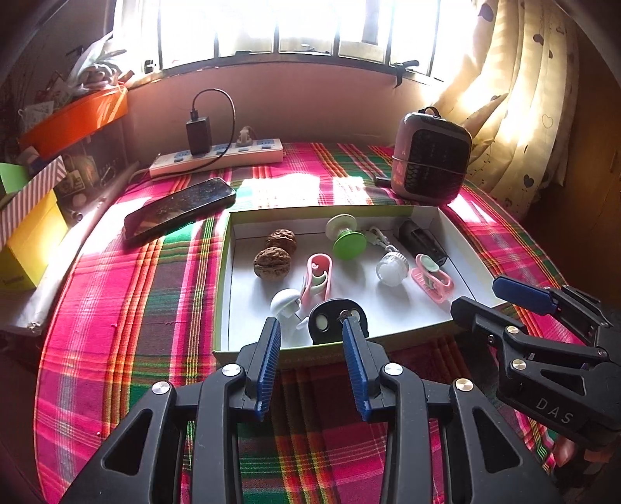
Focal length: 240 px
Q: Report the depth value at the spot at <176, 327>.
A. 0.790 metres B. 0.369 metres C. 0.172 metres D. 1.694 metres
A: C
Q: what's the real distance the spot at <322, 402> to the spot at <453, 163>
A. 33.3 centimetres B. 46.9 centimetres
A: A
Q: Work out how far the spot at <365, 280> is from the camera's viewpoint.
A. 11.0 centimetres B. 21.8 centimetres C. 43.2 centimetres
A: B
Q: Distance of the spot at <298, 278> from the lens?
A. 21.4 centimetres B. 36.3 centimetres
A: A
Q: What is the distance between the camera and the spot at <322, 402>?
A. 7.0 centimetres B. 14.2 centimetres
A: B
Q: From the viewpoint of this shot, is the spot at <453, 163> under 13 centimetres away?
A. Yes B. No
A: B
